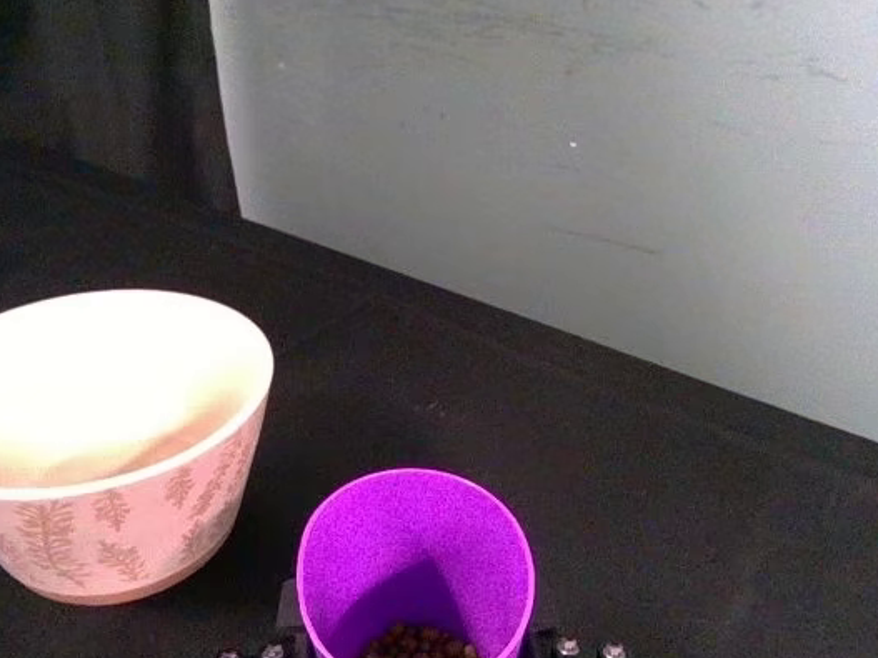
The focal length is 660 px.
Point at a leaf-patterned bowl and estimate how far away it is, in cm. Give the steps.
Position in the image: (79, 427)
Edges: (28, 587), (102, 291)
Apparent size = √((102 - 28)² + (587 - 291)²) = 305 px
Actual size ≈ 12.6 cm
Depth = focal length · actual size / apparent size = 660 · 12.6 / 305 = 27.3 cm
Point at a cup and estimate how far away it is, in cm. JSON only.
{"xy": [409, 543], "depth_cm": 16.7}
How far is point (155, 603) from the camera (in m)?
0.250
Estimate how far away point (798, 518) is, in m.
0.293
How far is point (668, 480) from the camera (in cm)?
31.1
